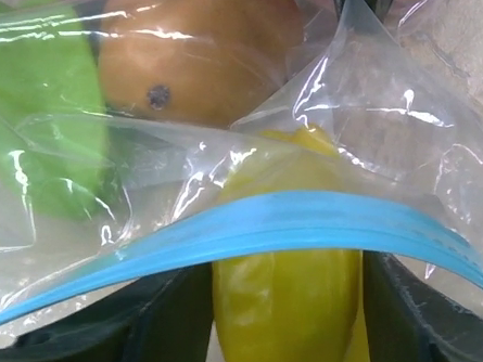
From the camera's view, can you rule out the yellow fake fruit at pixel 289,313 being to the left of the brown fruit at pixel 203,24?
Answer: yes
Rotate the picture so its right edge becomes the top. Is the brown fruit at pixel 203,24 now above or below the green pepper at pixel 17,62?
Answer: above
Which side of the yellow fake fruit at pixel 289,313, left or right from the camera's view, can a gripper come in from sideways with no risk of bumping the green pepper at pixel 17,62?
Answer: right
